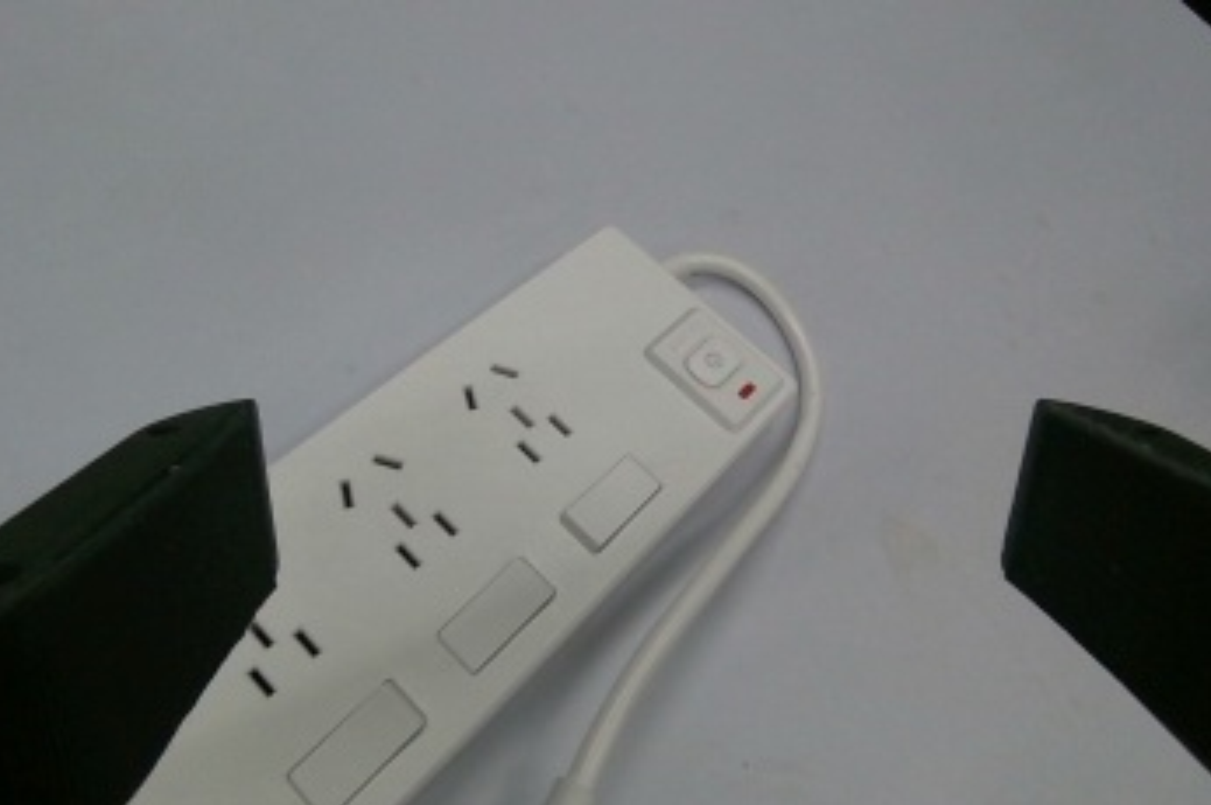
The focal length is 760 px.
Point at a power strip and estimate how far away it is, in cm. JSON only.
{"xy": [488, 491], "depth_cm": 20.5}
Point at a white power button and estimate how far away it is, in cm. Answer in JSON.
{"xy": [715, 358], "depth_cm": 23.5}
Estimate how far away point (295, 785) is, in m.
0.17
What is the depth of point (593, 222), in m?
0.29
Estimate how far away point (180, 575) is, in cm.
7.4
